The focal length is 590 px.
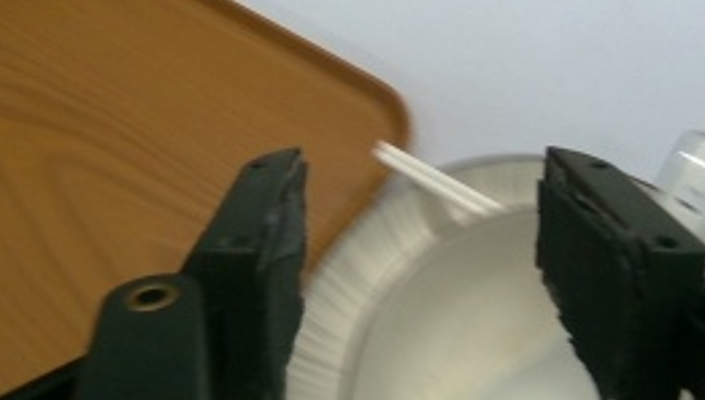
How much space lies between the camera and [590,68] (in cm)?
29.4

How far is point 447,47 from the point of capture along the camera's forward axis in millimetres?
307

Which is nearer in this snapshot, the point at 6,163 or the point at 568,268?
the point at 568,268

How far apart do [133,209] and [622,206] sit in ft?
0.747

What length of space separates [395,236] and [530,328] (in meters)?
0.060

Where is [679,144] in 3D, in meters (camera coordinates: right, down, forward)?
(0.154, -0.026, 0.269)

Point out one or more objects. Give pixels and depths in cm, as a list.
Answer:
- handle (430, 185): 23.2 cm
- plate (330, 325): 21.5 cm
- bowl (438, 377): 20.2 cm

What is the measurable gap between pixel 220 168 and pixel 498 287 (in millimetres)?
139

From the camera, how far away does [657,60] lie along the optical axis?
11.59 inches

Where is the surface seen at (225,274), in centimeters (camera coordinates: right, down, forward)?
(-1.5, 0.9, 7.3)

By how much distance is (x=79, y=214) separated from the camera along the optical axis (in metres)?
0.264

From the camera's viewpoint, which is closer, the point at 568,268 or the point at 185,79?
the point at 568,268

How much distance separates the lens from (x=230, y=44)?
0.311 meters

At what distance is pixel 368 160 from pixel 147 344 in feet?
0.693

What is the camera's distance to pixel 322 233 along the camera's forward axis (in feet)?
0.825

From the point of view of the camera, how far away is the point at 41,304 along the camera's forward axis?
0.244 m

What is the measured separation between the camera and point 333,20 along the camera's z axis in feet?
1.054
